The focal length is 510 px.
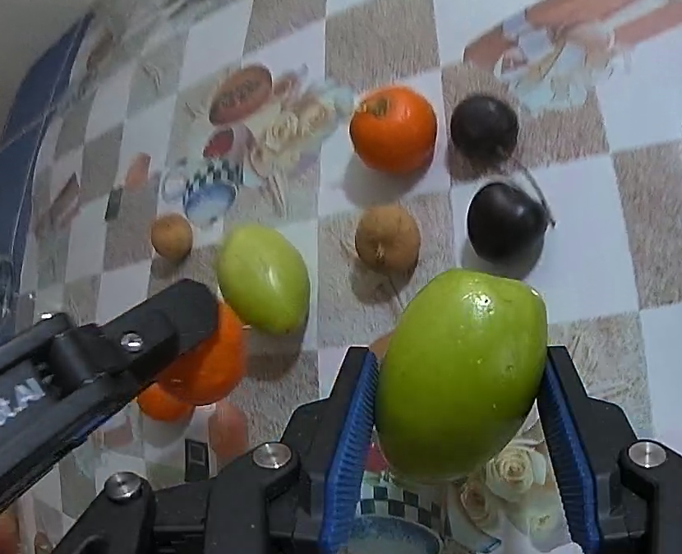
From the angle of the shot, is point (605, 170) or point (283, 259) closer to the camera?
point (605, 170)

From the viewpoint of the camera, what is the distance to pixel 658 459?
6.7 cm

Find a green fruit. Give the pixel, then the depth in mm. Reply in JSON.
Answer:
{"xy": [459, 386], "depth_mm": 98}

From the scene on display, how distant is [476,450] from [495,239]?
0.08 meters

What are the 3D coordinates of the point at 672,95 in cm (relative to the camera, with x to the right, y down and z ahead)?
(12.3, -6.8, 15.1)

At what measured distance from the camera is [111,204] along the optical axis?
348 millimetres

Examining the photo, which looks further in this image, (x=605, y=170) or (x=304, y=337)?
(x=304, y=337)

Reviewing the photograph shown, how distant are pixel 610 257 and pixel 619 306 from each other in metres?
0.02

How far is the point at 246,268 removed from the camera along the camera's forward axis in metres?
0.20

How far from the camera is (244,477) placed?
79 mm

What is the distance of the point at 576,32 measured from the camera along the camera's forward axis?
0.18m

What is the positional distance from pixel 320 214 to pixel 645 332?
0.15 meters

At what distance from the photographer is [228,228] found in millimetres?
267

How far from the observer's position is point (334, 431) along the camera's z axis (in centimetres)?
9.1

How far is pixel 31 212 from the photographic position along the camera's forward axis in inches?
17.97

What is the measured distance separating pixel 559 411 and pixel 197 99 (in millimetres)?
300

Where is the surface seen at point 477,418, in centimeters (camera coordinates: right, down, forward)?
(2.7, 3.0, 10.0)

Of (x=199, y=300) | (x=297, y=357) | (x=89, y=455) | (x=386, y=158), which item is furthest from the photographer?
(x=89, y=455)
